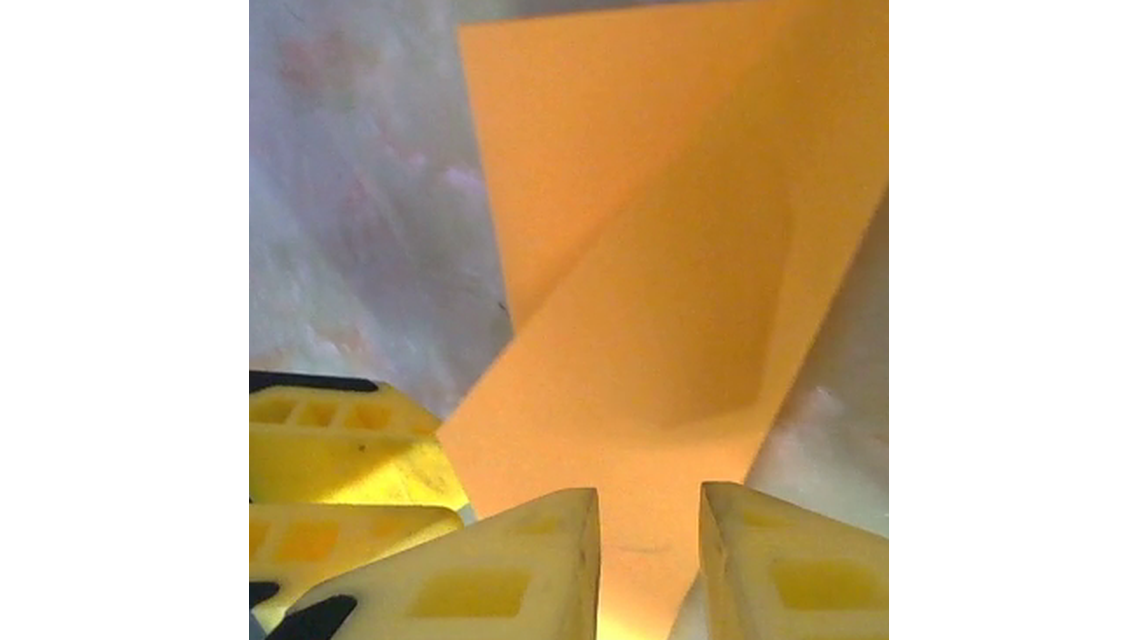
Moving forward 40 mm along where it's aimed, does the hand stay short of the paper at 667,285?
no
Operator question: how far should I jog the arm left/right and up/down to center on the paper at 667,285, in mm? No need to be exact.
right: 3 mm / up: 22 mm
